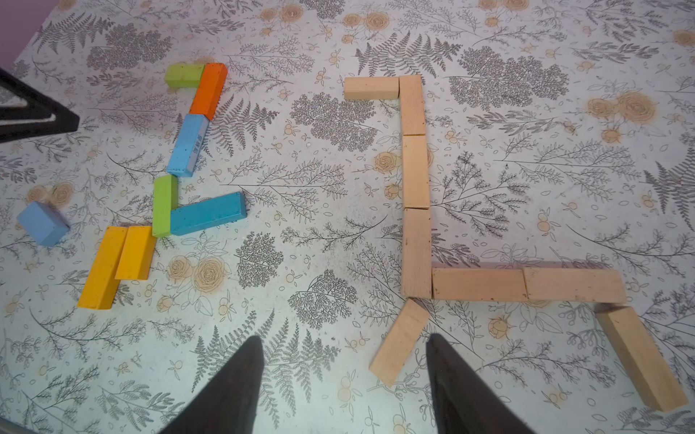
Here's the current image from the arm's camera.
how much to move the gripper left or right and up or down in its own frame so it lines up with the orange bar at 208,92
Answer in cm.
Left 20.2 centimeters and up 7.5 centimeters

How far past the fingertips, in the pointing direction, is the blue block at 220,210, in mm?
About 205 millimeters

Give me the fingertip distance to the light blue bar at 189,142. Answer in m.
About 0.350 meters

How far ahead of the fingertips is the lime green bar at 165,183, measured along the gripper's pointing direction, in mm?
About 237 millimeters

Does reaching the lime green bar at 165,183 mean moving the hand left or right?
Left

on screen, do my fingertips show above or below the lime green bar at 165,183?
Below

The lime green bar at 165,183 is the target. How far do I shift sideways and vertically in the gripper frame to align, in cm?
Left 23.6 centimeters and down 2.2 centimeters

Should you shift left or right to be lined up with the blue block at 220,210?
Left

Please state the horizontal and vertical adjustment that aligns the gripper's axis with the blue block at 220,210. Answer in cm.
Left 15.2 centimeters and down 4.3 centimeters

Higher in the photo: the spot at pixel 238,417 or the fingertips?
The fingertips

